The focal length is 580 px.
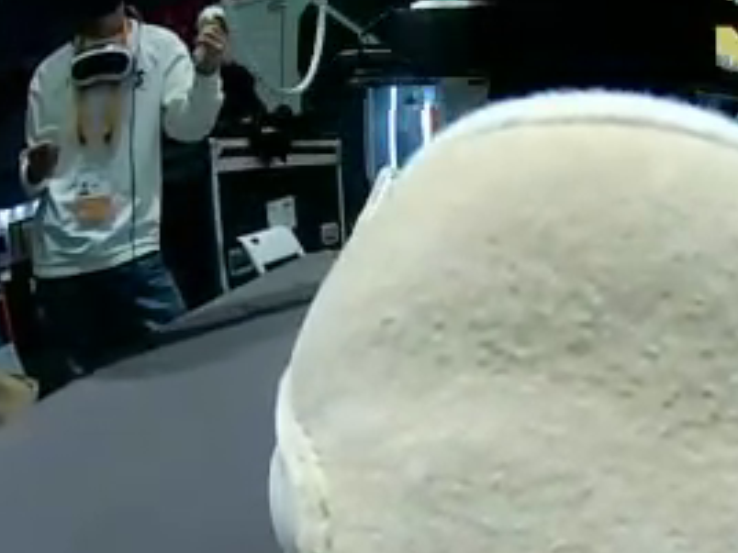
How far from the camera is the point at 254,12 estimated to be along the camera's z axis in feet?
16.341

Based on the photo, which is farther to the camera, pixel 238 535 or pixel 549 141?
pixel 238 535

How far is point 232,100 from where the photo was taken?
7.359ft

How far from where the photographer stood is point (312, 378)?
0.066 metres

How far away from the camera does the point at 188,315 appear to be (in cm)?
60.8

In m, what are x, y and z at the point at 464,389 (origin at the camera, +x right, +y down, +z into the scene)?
(0.009, 0.011, 0.057)

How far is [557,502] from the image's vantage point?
50mm

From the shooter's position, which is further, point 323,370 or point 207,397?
point 207,397

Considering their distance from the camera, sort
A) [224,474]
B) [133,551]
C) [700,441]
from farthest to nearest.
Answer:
[224,474] > [133,551] > [700,441]

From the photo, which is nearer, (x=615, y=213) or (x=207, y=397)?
(x=615, y=213)

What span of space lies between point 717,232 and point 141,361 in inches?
18.66

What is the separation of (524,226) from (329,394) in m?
0.028

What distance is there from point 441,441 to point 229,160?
219.7 centimetres

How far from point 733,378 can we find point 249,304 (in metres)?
0.605

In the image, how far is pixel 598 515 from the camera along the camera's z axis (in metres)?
0.048

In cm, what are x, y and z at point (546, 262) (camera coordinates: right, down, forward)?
(1.7, -0.2, 5.6)

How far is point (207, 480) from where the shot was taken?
24.8 centimetres

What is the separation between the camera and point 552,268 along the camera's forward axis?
0.056 meters

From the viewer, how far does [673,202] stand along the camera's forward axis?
0.172 feet

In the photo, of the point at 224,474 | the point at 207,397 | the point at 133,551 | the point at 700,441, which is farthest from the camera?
the point at 207,397

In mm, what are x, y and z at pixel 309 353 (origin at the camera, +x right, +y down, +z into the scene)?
(-7, 9, 67)

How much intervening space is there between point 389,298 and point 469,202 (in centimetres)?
1.3
